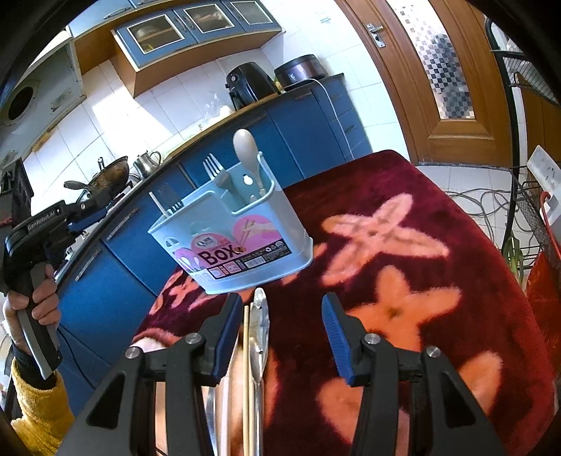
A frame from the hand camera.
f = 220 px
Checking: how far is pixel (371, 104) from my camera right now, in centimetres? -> I'd estimate 114.8 centimeters.
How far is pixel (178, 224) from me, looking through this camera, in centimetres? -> Around 24.2 centimeters.
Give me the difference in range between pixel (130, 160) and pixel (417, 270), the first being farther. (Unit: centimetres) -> Pixel (130, 160) is 73.9 centimeters farther back.
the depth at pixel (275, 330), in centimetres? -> It's roughly 20.3 centimeters from the lens.
